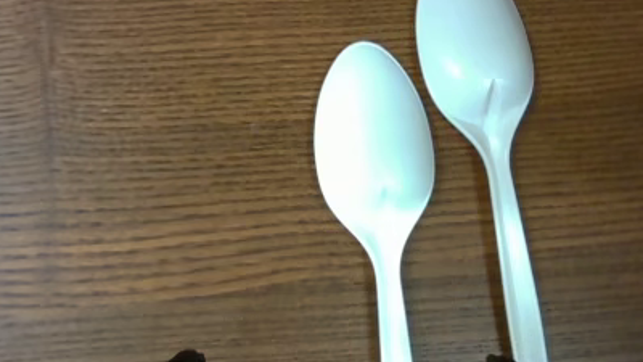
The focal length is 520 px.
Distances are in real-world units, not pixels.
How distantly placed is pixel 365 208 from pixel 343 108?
0.031 metres

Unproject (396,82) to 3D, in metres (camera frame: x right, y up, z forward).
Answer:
(0.024, 0.031, 0.163)

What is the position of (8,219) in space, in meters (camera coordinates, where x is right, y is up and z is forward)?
(-0.091, -0.011, 0.154)

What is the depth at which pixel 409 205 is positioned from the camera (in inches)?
6.33

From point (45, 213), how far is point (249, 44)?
7.8cm

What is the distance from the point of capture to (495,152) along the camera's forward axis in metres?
0.165

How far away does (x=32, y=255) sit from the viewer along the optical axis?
155 mm

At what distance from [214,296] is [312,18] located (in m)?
0.091

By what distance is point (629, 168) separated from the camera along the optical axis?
174 mm

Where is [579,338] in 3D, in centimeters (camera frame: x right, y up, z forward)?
(8.8, -5.4, 17.2)

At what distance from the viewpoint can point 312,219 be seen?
0.535 ft

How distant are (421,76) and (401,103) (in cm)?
1.3

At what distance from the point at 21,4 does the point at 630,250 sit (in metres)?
0.208

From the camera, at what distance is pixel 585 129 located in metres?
0.172

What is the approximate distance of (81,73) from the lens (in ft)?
0.511

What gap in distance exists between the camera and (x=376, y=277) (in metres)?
0.162

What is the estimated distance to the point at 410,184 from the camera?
16.2 cm

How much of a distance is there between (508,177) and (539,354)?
6.1 centimetres
